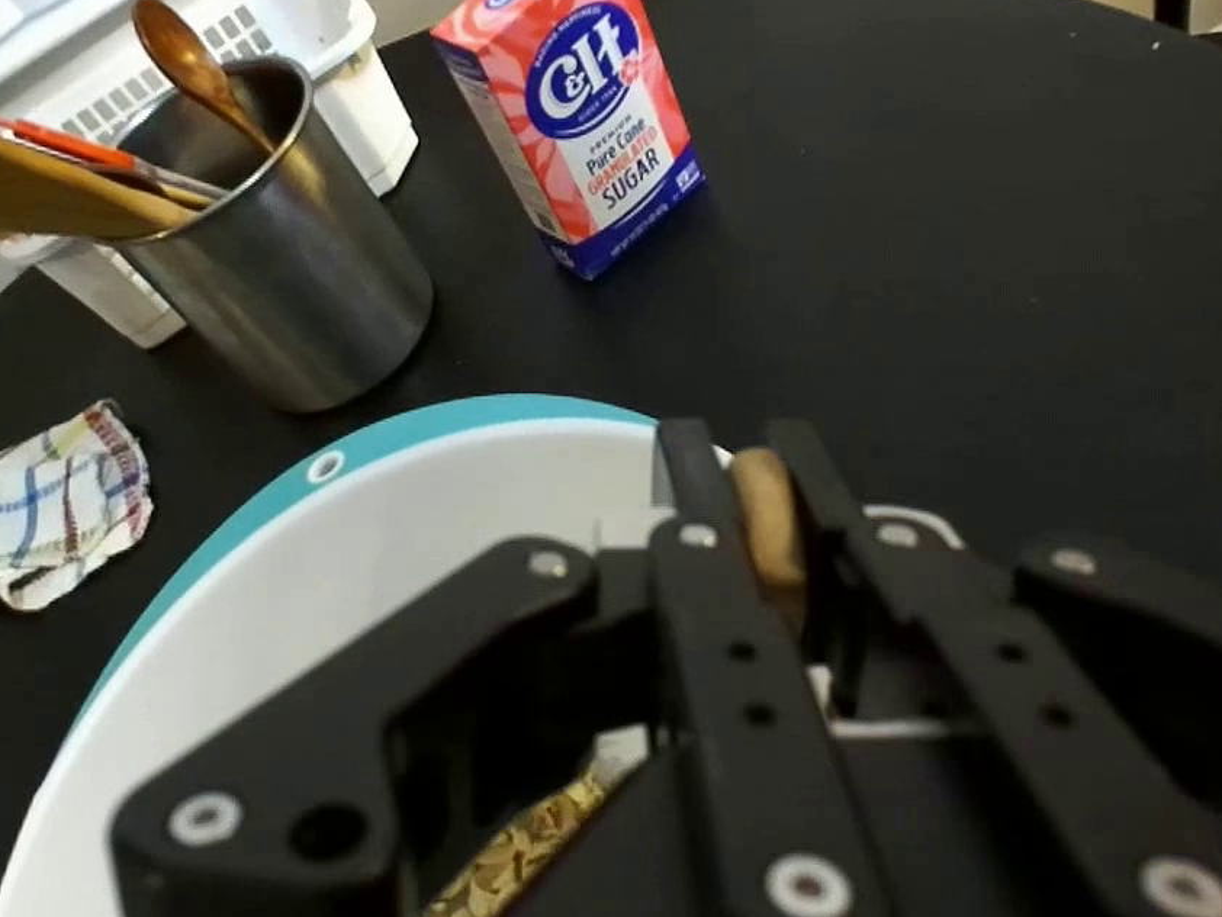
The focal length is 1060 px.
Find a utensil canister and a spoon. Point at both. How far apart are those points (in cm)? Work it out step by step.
Utensil canister: pixel (290, 274), depth ≈ 56.2 cm
Spoon: pixel (174, 47), depth ≈ 57.6 cm
Gap across the image ≈ 14.1 cm
Depth gap = 57.6 − 56.2 = 1.4 cm
Straight-line distance = √(gap across the image² + depth gap²) = √(14.1² + 1.4²) = 14.2 cm
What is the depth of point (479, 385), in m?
0.615
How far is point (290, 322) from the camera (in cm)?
58.3
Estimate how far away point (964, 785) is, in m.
0.090
